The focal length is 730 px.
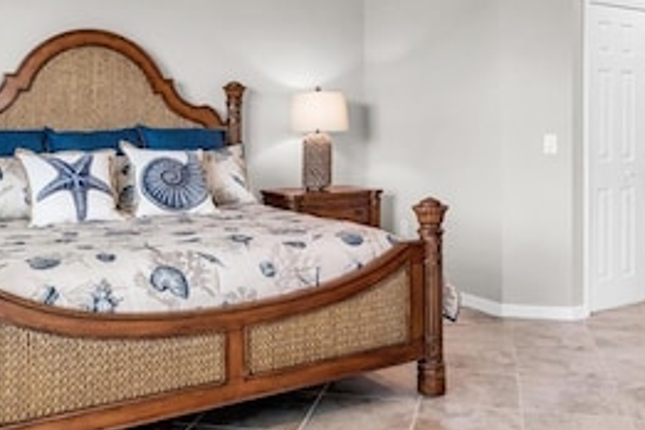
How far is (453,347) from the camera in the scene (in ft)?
13.5

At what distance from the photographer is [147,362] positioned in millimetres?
2741

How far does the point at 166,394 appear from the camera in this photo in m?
2.80

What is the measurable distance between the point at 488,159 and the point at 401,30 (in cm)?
127

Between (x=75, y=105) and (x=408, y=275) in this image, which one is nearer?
(x=408, y=275)

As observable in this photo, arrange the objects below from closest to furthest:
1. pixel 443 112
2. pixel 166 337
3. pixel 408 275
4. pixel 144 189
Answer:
pixel 166 337 < pixel 408 275 < pixel 144 189 < pixel 443 112

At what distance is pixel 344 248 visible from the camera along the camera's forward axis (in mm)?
3217

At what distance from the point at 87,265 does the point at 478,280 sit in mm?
2912

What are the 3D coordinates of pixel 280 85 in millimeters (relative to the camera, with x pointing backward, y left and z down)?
(-5323, 307, -970)

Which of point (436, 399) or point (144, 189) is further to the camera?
point (144, 189)

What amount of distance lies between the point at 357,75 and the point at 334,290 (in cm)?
289

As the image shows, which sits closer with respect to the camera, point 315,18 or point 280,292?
point 280,292

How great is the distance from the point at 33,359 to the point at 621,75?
3908mm

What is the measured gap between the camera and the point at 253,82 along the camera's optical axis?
5.22 metres

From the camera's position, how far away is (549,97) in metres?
4.49

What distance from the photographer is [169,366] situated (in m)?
2.79

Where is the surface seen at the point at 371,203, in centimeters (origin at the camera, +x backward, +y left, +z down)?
(-511, -35, -9)

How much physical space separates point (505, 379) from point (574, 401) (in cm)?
37

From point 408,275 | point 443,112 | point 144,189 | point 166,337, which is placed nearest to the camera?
point 166,337

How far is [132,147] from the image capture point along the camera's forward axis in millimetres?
4350

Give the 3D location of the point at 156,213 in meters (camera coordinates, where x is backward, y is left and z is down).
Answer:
(-3.94, 0.88, -0.02)

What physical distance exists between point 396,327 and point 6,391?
160 centimetres

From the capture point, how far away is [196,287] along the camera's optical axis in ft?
9.35
